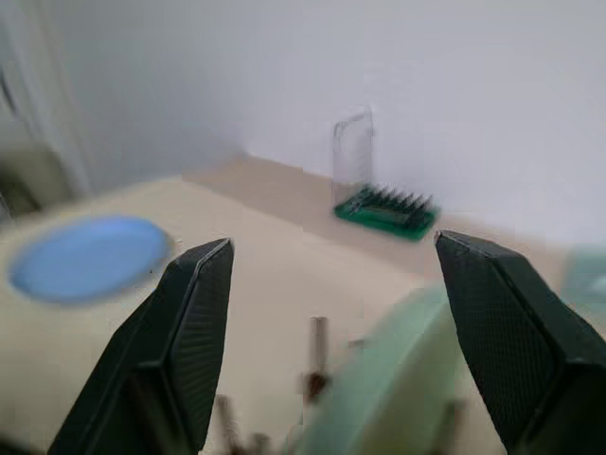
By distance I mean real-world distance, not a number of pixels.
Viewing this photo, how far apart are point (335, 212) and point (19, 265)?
1.480ft

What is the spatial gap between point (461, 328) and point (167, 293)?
68 millimetres

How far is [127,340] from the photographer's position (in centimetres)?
6.2

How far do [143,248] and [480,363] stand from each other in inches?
20.37

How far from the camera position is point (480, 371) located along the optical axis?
3.12 inches

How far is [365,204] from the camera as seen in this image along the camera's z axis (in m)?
0.616

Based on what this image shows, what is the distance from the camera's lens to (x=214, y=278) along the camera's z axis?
0.271ft

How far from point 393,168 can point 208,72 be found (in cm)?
47.5

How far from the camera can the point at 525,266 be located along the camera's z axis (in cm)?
7.3

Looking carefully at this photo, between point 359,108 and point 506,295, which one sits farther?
point 359,108

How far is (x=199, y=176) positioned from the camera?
2.566ft

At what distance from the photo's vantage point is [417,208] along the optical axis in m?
0.598

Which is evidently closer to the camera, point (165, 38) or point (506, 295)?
point (506, 295)

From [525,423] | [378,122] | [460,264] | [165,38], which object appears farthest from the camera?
[165,38]

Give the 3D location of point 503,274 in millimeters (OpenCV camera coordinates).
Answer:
(40, 9, 72)

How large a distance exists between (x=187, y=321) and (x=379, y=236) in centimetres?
52.1

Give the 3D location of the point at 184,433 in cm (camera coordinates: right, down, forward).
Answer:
(-2.0, 3.6, 6.5)

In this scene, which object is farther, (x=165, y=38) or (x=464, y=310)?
(x=165, y=38)

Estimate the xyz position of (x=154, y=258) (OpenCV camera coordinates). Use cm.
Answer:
(-19.2, 4.2, 49.9)

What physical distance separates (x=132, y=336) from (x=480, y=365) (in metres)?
0.070

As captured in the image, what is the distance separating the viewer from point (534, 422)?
0.208 feet

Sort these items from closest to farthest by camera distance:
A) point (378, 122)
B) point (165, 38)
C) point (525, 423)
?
point (525, 423)
point (378, 122)
point (165, 38)

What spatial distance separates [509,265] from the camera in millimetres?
73
